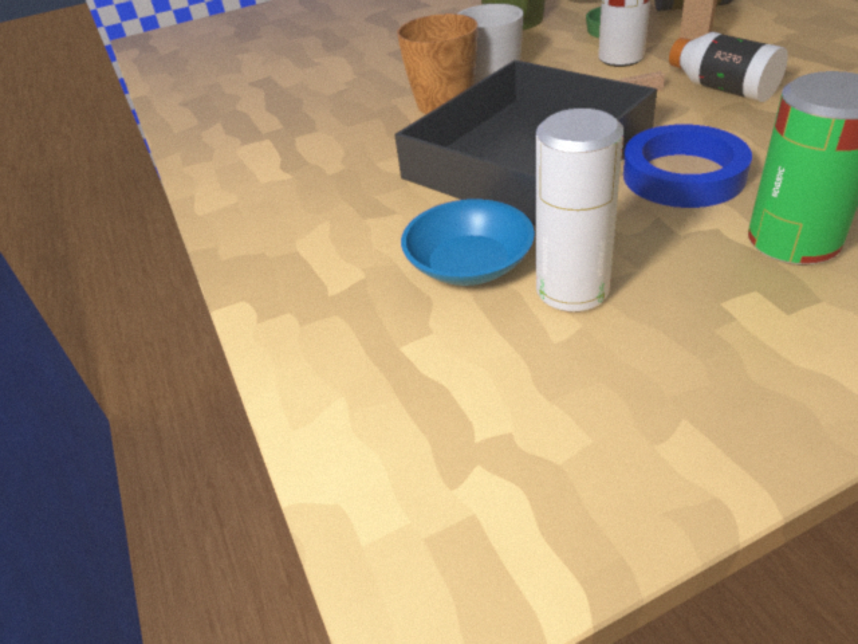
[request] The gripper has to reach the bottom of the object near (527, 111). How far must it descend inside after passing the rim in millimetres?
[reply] 43
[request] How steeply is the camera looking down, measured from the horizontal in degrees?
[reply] 41
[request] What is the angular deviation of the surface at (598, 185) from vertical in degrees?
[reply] 0
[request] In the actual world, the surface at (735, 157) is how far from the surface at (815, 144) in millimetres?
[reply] 141
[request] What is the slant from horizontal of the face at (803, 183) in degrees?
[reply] 90
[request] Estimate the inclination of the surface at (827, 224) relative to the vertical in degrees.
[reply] 0
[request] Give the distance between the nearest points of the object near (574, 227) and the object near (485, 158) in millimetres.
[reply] 59
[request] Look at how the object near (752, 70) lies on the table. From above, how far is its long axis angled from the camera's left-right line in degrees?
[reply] 49
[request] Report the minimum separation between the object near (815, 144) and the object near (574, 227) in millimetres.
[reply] 119
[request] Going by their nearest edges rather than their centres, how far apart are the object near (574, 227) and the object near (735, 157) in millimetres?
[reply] 113
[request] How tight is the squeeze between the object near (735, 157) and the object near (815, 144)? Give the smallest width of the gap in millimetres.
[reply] 37
